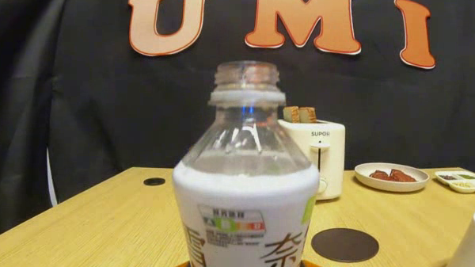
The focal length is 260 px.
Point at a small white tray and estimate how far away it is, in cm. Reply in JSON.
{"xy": [465, 182], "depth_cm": 47.9}
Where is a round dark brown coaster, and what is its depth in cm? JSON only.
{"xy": [344, 245], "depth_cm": 29.3}
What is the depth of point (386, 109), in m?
0.694
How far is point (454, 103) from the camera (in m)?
0.687
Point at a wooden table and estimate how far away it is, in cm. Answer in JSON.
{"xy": [75, 245], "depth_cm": 26.8}
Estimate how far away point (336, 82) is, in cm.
67.7
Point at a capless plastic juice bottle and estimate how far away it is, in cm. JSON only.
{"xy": [242, 237], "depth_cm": 9.2}
